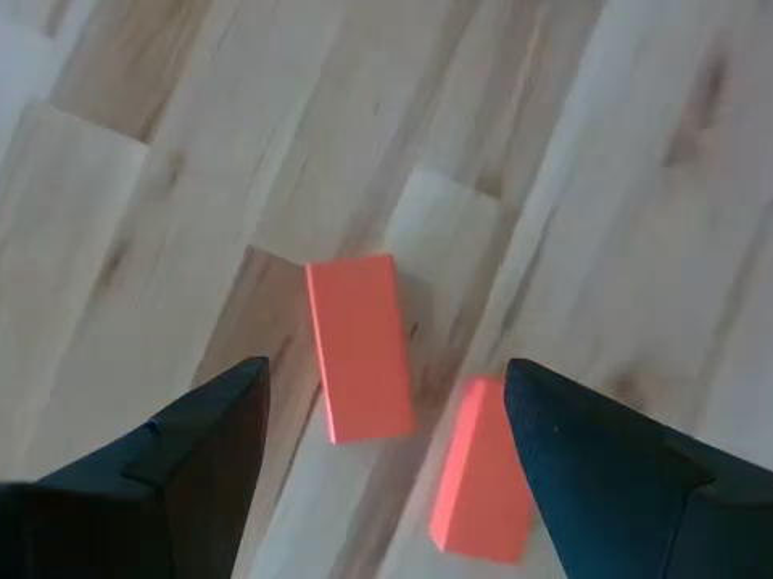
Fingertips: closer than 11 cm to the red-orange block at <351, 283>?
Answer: yes
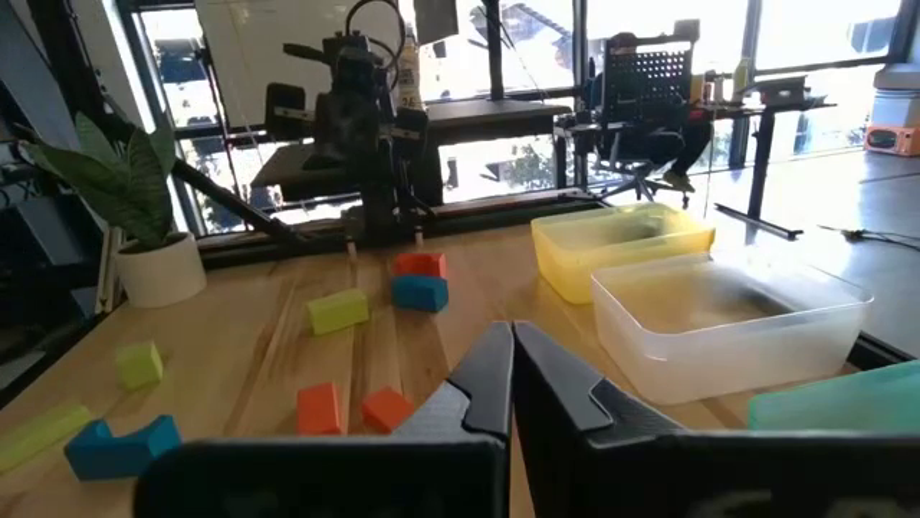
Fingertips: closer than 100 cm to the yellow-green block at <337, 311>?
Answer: yes
